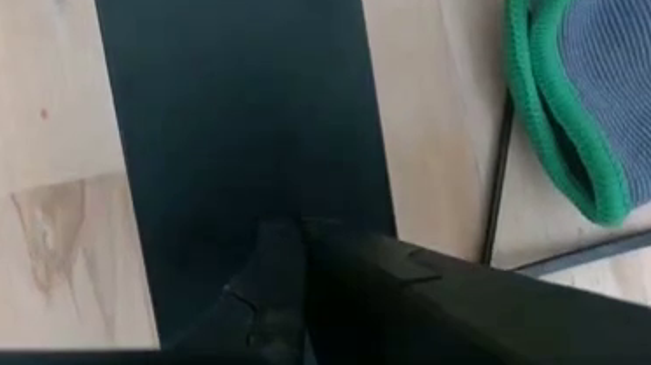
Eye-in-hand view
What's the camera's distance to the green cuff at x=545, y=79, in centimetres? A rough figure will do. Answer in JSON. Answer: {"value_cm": 15}
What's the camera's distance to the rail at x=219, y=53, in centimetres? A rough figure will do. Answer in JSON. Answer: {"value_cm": 15}
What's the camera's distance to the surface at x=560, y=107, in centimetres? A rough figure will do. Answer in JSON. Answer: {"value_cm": 15}
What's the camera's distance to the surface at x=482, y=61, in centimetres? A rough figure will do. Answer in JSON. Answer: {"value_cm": 16}
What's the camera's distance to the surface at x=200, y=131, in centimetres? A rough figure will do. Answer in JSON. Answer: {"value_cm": 15}
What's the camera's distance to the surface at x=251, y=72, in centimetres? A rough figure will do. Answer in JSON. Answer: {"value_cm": 15}
